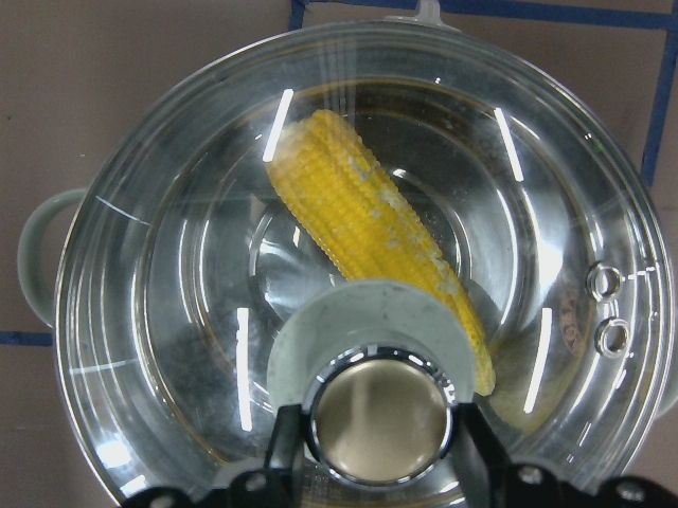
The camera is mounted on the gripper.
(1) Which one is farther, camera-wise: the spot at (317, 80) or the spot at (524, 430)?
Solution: The spot at (524, 430).
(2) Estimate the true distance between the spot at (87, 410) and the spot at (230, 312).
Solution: 9.1 cm.
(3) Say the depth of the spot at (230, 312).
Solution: 27.6 cm.
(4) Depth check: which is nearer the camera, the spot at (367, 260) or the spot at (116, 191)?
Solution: The spot at (116, 191).
